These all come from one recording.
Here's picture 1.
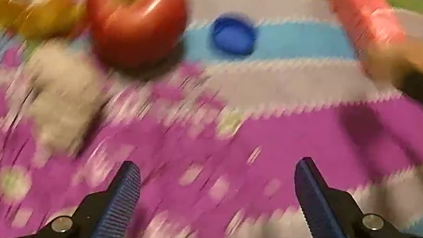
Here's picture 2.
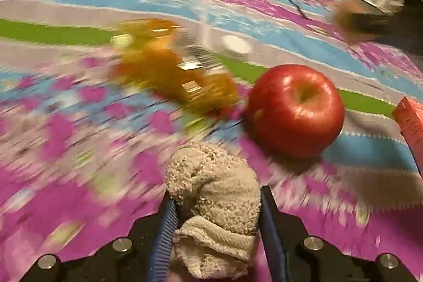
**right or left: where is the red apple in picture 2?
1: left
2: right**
2

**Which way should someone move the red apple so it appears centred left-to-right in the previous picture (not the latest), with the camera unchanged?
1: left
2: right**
2

